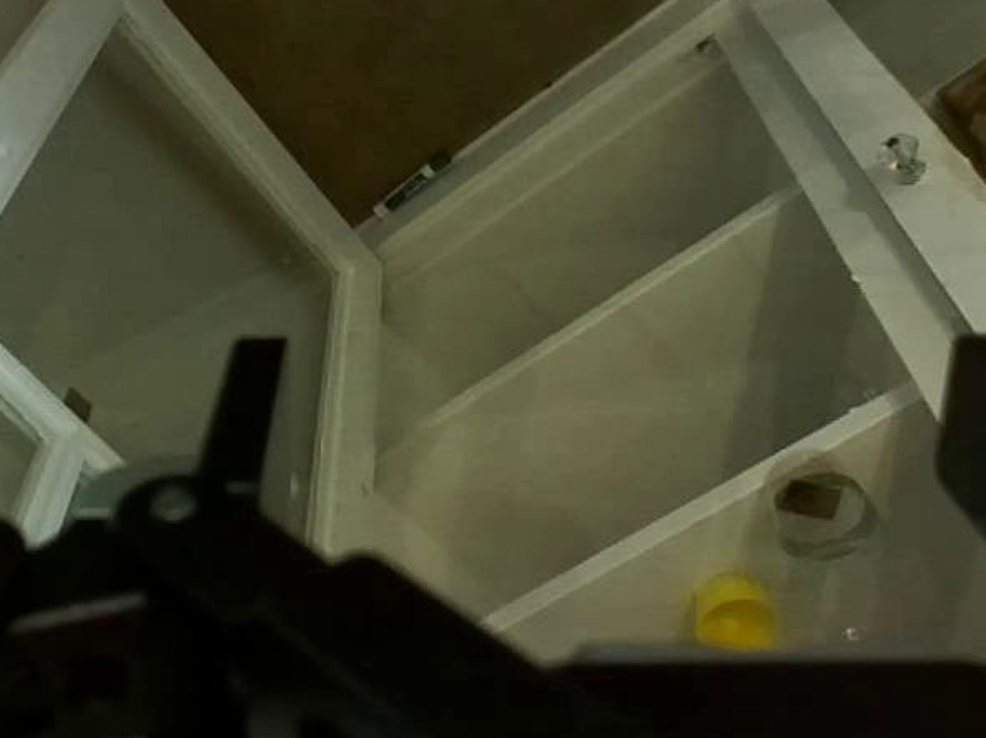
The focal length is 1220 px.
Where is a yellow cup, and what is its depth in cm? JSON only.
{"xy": [732, 612], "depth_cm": 84.5}
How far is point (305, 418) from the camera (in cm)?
113.9
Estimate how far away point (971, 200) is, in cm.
83.1
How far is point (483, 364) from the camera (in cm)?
128.4
